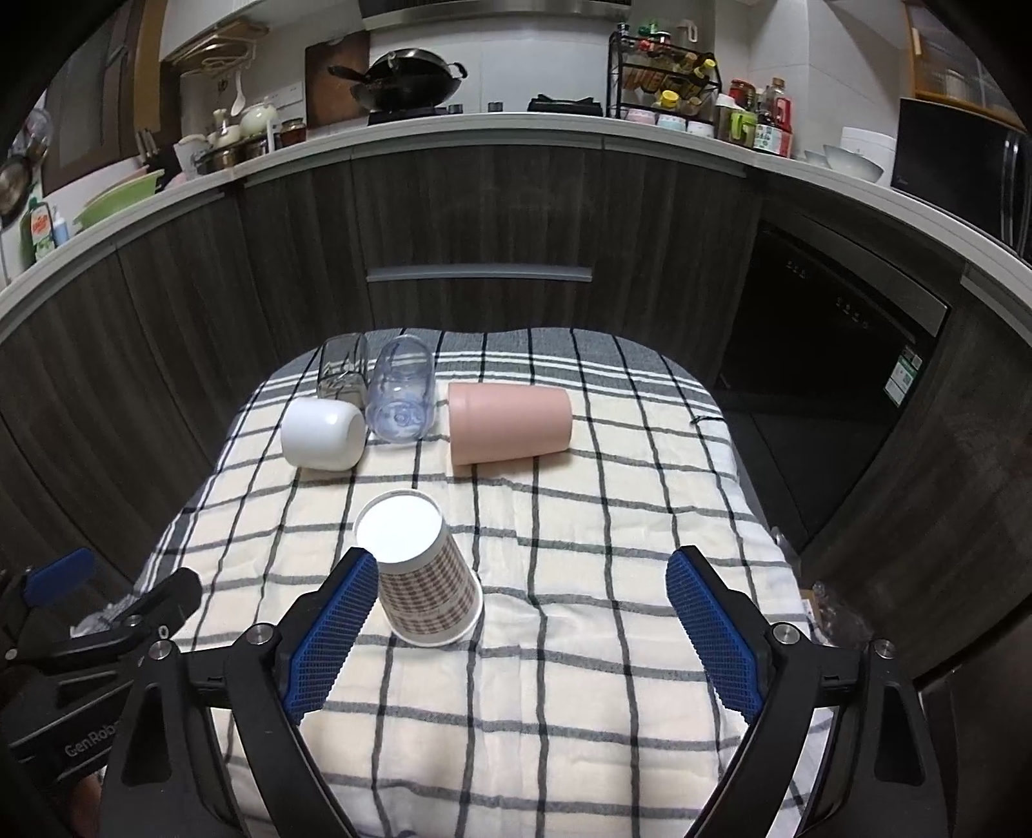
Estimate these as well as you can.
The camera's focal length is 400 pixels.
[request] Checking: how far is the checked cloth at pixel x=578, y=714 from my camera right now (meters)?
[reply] Approximately 0.204 metres
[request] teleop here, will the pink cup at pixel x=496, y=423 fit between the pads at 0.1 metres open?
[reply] Yes
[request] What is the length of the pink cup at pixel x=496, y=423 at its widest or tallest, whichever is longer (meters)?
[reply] Approximately 0.103 metres
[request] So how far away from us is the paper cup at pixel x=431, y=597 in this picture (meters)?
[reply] Approximately 0.208 metres
